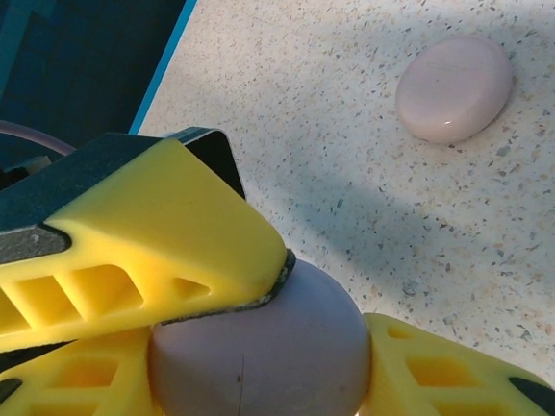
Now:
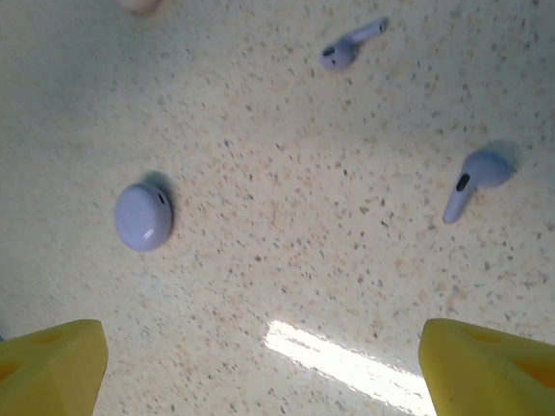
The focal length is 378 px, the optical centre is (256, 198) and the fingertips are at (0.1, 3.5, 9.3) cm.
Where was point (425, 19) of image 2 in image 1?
out of view
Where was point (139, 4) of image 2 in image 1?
[440, 136]
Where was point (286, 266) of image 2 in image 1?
out of view
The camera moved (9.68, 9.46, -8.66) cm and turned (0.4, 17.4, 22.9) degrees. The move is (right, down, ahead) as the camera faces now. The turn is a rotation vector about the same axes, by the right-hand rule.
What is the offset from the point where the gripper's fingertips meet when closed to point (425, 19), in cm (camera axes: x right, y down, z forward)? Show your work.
Same point in image 1: out of view, so can't triangulate
Estimated depth ≈ 16.8 cm
Right of the camera ≈ 7.6 cm
Down from the camera ≈ -8.1 cm
From the fingertips = (right, down, depth) − fingertips = (7.6, -8.1, 16.8) − (0.1, 3.5, 9.3) = (7.5, -11.6, 7.5) cm
Would the fingertips close on that exact spot? no
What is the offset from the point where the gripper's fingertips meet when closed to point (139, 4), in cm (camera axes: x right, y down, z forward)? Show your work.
Same point in image 1: (440, 136)
Lens distortion: small
Corrected for the turn = (440, 136) rotated by (-0.4, -17.4, -22.9) degrees = (282, 104)
Shift in x = 282 − 139 = 143 px
Pixels from centre = 282 − 256 = 26 px
Depth = (focal length × move right − pixels from centre × move ahead) ÷ shift = (378 × 9.68 − 26 × (-8.66)) ÷ 143 = (3659.04 − (-225.16)) ÷ 143 = 3884.2 ÷ 143 = 27.2 cm
Right of the camera ≈ -8.4 cm
Down from the camera ≈ -14.2 cm
From the fingertips = (right, down, depth) − fingertips = (-8.4, -14.2, 27.2) − (0.1, 3.5, 9.3) = (-8.5, -17.7, 17.9) cm
Would the fingertips close on that exact spot? no
